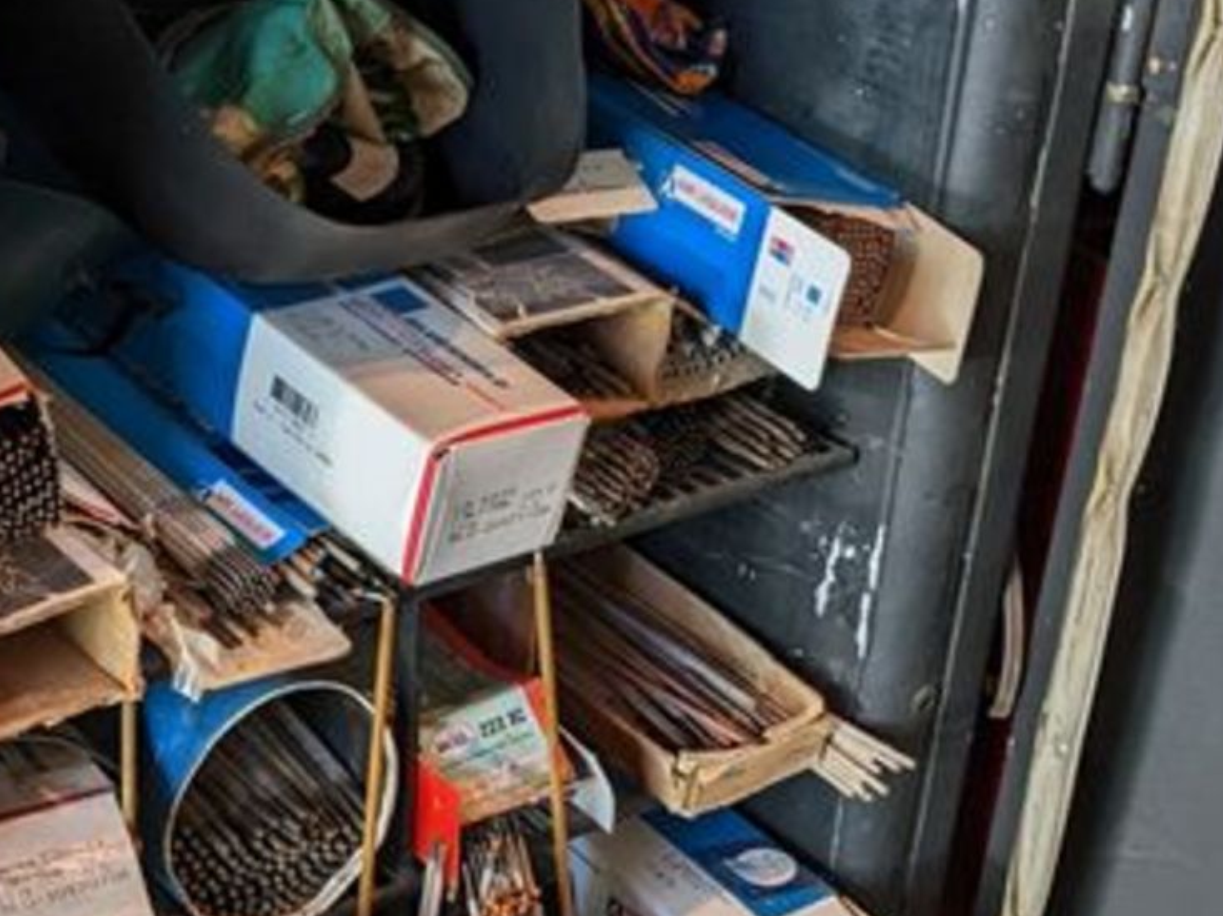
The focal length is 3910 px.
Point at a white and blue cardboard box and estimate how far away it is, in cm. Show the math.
Pixel: (369, 410)
Opposite edges: (129, 280), (567, 503)
Apparent size = √((567 − 129)² + (503 − 280)²) = 492 px
True size ≈ 22.4 cm
Distance from the camera = focal length × true size ÷ apparent size = 3910 × 22.4 ÷ 492 = 178.0 cm
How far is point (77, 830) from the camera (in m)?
1.762
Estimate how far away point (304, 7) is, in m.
1.813
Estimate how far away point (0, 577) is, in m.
1.683
